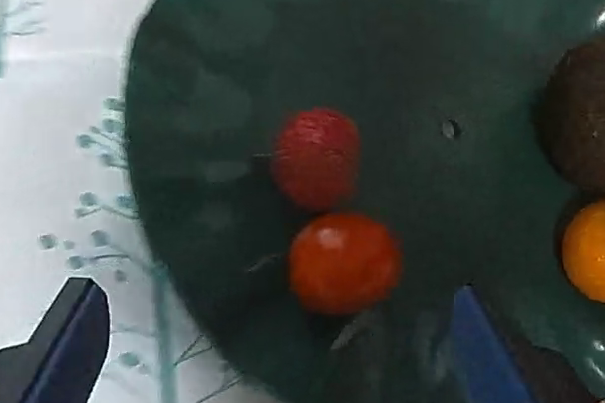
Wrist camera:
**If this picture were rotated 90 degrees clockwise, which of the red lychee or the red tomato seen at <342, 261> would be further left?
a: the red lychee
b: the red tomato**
b

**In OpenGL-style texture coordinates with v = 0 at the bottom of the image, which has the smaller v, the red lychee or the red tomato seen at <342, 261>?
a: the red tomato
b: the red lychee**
a

